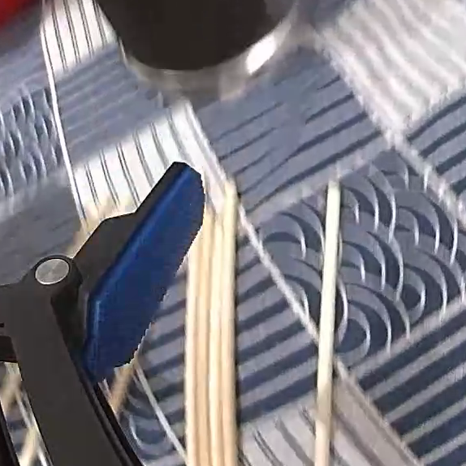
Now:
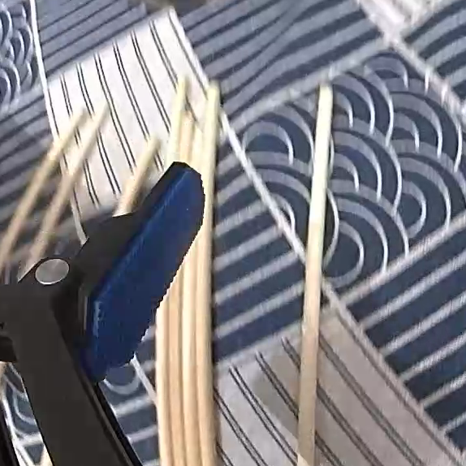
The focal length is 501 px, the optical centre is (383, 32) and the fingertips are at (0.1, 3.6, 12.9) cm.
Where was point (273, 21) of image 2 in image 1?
[284, 121]
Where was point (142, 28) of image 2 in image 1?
[160, 120]
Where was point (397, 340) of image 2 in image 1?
[401, 407]
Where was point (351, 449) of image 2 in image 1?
out of view
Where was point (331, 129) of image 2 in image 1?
[339, 224]
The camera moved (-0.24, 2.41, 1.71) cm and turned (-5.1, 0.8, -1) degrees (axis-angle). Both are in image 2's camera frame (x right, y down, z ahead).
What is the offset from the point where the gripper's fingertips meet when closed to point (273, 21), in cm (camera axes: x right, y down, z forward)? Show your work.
Same point in image 1: (284, 121)
Lens distortion: small
With the camera's turn undone = (284, 121) rotated by (5.1, -0.8, 1) degrees = (277, 74)
Shift in y = 74 - 21 = 53 px
Pixels from centre = 74 - 32 = 42 px
Depth = (focal length · move down - pixels from centre · move ahead) / shift = (501 · 2.41 - 42 · 1.71) / 53 = (1207.41 - 71.82) / 53 = 1135.59 / 53 = 21.4 cm
Right of the camera = (x - centre x) · depth / focal length = (273 - 383) · 21.4 / 501 = -4.7 cm
Down from the camera = (y - centre y) · depth / focal length = (21 - 32) · 21.4 / 501 = -0.5 cm
Offset = (right, down, depth) - fingertips = (-4.7, -0.5, 21.4) - (0.1, 3.6, 12.9) = (-4.8, -4.1, 8.5) cm
Is that point where the fingertips would close? no
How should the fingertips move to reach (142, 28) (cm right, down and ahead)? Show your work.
Same point in image 1: (160, 120)
Lens distortion: too large to triangulate
Estimated depth ≈ 21.4 cm
Right of the camera ≈ -11.2 cm
Down from the camera ≈ -0.2 cm
Offset = (right, down, depth) - fingertips = (-11.2, -0.2, 21.4) - (0.1, 3.6, 12.9) = (-11.3, -3.8, 8.5) cm
Is that point where the fingertips would close? no
